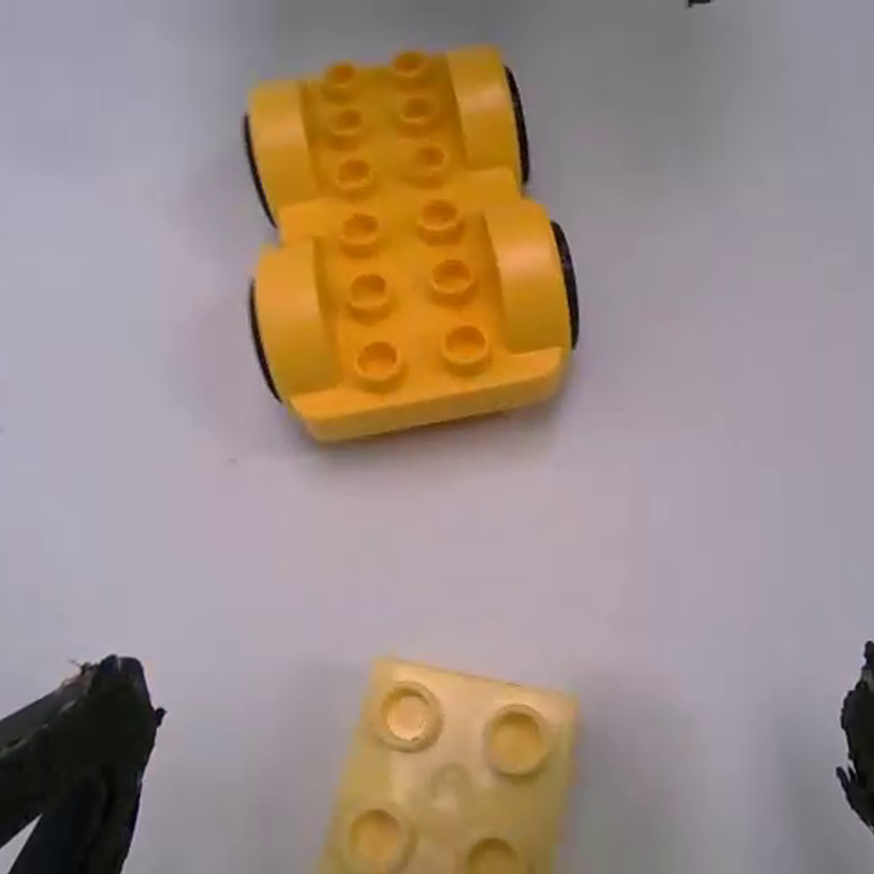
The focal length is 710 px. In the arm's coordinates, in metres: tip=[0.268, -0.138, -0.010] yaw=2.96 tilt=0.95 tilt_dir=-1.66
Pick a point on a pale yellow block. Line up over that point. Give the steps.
Pale yellow block: pixel (450, 782)
Going straight down, the gripper lands at: (505, 712)
Offset right in the picture ≈ -0.007 m
Offset up in the picture ≈ -0.009 m
Picture right, in the arm's axes = (cos(yaw), sin(yaw)) = (cos(2.96), sin(2.96)) = (-0.984, 0.181)
Picture up, in the arm's axes = (-sin(yaw), cos(yaw)) = (-0.181, -0.984)
Move = offset right × picture right + offset up × picture up = -0.007 × (-0.984, 0.181) + (-0.009) × (-0.181, -0.984) = (0.009, 0.008) m
Goal = tip + move = (0.268, -0.138) + (0.009, 0.008) = (0.277, -0.130) m
Length of the move = √(0.009² + 0.008²) = 0.012 m
Already lined up (within 0.02 m)? 0.012 < 0.02, so yes
